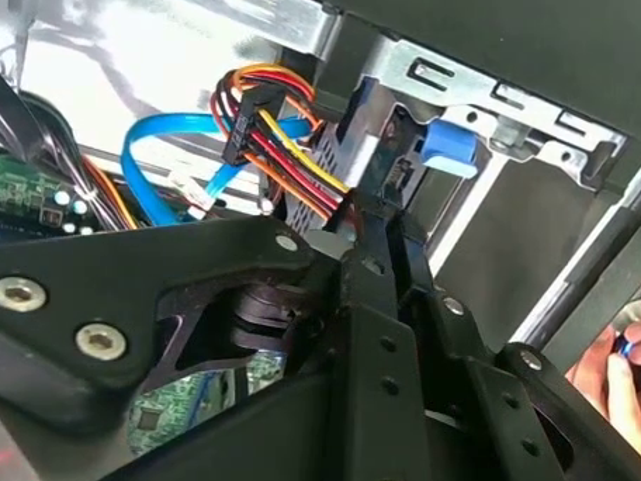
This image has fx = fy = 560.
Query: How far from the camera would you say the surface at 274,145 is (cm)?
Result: 15.9 centimeters
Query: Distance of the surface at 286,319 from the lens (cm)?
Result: 11.2 centimeters
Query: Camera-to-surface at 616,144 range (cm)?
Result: 16.2 centimeters
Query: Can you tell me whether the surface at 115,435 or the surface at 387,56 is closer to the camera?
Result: The surface at 115,435
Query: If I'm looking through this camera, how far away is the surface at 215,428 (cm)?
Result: 7.0 centimeters
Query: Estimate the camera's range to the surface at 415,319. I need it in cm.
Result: 12.6 centimeters
